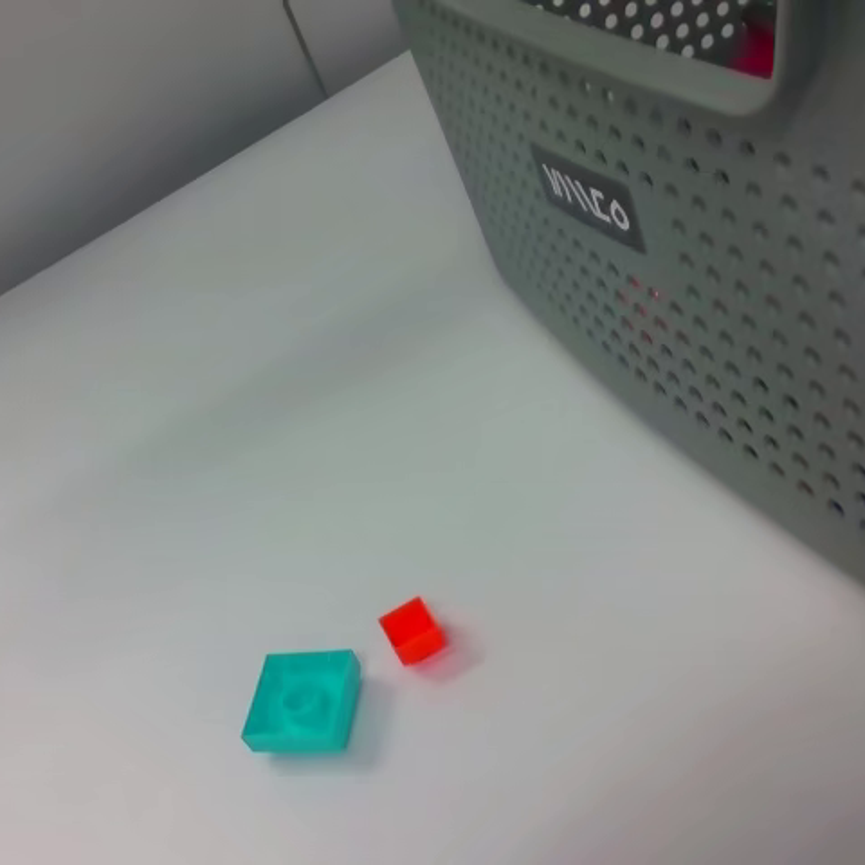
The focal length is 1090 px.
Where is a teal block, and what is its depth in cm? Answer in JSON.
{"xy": [307, 700], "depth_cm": 33.8}
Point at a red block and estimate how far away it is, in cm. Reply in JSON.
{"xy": [415, 628], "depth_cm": 34.0}
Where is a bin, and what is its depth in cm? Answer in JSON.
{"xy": [709, 271], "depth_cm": 26.6}
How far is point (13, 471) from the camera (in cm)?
53.2
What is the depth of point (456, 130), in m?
0.40
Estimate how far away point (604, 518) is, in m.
0.35
